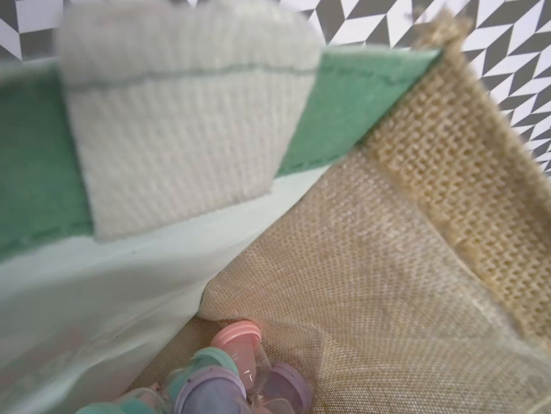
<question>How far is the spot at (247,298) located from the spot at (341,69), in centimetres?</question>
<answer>The spot at (247,298) and the spot at (341,69) are 13.0cm apart.</answer>
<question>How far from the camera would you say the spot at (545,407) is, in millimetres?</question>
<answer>Seen from the camera, the spot at (545,407) lies at a depth of 119mm.</answer>
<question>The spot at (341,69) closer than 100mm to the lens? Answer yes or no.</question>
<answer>Yes.</answer>
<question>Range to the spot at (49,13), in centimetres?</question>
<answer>The spot at (49,13) sits 19.7cm from the camera.</answer>
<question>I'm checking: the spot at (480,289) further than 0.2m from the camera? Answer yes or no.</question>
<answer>No.</answer>
